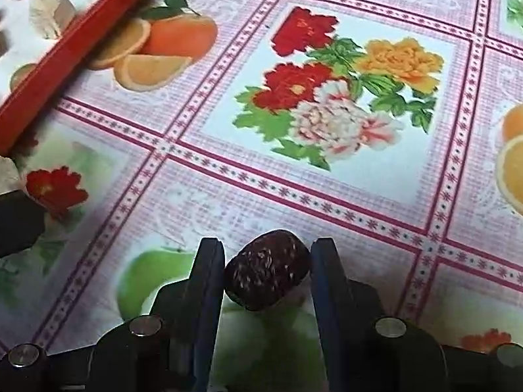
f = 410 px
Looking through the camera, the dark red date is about 0.115 metres away.
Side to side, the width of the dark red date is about 0.028 metres.
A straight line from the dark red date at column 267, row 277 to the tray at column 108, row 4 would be 0.176 metres long.
